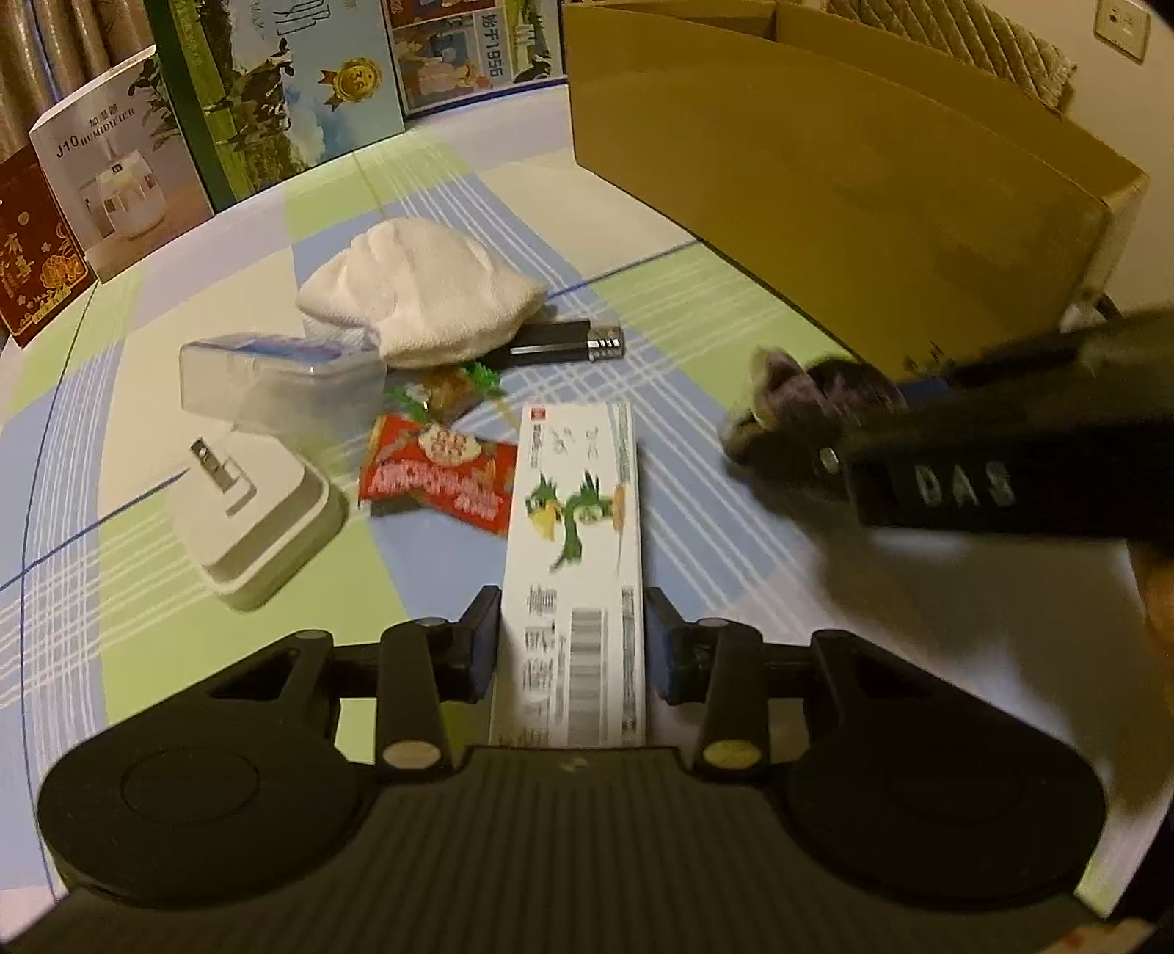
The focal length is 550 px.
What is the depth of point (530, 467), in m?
0.168
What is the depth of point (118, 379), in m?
0.267
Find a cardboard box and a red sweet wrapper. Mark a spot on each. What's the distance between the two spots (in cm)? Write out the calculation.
Cardboard box: pixel (910, 200), depth ≈ 16.2 cm
Red sweet wrapper: pixel (462, 475), depth ≈ 19.4 cm
Offset across the image ≈ 19.8 cm
Depth offset = 19.4 - 16.2 = 3.2 cm
Total distance = sqrt(offset across the image^2 + depth offset^2) = sqrt(19.8^2 + 3.2^2) = 20.1 cm
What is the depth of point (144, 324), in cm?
29.9
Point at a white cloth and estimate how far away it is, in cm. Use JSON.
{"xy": [434, 296], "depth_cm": 22.1}
